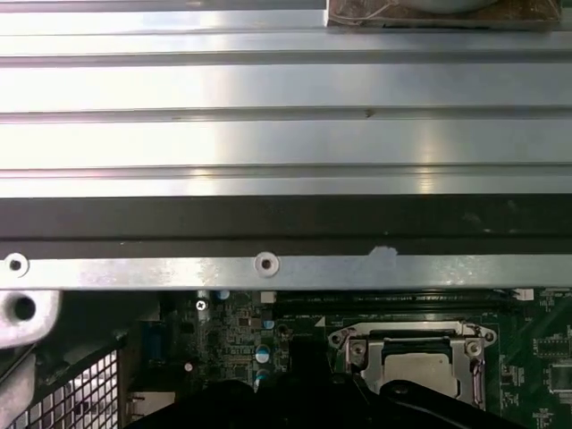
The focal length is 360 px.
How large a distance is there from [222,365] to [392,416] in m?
0.143

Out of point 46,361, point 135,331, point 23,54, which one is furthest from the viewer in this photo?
point 23,54

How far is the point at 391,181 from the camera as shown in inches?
9.72

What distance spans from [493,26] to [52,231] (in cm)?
29.0

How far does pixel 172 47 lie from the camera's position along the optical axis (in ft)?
0.809

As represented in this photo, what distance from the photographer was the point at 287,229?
2.71 inches

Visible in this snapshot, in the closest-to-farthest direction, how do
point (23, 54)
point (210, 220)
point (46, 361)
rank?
point (210, 220)
point (46, 361)
point (23, 54)

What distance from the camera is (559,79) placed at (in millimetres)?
245

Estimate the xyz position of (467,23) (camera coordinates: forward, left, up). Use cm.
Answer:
(24.0, -12.6, 13.4)

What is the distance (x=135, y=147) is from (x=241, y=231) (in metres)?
0.206

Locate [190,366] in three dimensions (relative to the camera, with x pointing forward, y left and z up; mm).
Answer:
(205, 54, -86)

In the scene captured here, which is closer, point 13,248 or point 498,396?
point 13,248

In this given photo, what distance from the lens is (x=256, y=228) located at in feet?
0.226

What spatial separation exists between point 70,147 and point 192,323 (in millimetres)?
150

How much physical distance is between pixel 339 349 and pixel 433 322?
6.0 centimetres

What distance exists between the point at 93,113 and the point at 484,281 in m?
0.260

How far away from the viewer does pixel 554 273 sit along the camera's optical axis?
0.069 meters

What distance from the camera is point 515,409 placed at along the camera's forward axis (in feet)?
0.704

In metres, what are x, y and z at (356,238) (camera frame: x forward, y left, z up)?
(0.069, -0.014, -0.004)

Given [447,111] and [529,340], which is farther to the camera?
[447,111]

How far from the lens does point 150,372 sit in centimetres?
20.4

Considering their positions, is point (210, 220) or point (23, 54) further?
point (23, 54)

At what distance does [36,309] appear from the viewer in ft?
0.236
